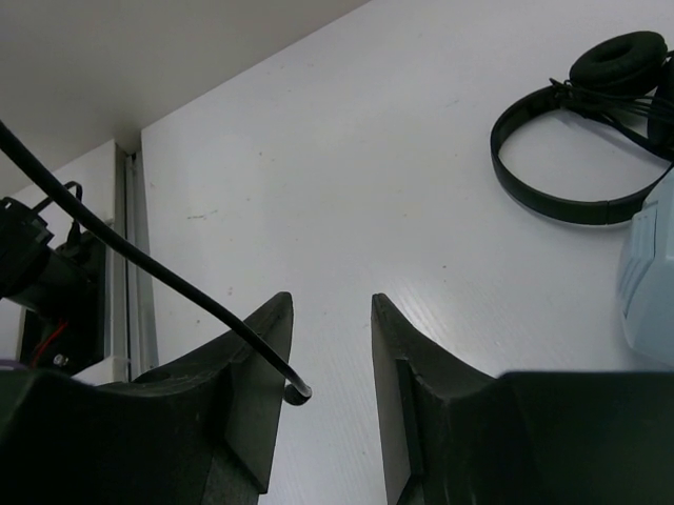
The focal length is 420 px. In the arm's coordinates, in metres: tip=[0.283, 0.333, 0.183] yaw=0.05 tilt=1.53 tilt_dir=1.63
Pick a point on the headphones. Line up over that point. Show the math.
Headphones: pixel (612, 78)
Spot straight below the gripper: (416, 422)
Offset right in the image ≈ 0.190 m
Offset up in the image ≈ 0.230 m
Image right, in the arm's axes = (cos(yaw), sin(yaw)) = (cos(0.05), sin(0.05)) = (0.999, 0.050)
Image up, in the arm's axes = (-sin(yaw), cos(yaw)) = (-0.050, 0.999)
Move = offset right × image right + offset up × image up = 0.190 × (0.999, 0.050) + 0.230 × (-0.050, 0.999) = (0.178, 0.239) m
New position = tip + move = (0.283, 0.333) + (0.178, 0.239) = (0.461, 0.572) m
Length of the move = √(0.178² + 0.239²) = 0.298 m
Lined up before the move (within 0.02 m)? 0.298 ≥ 0.02, so no
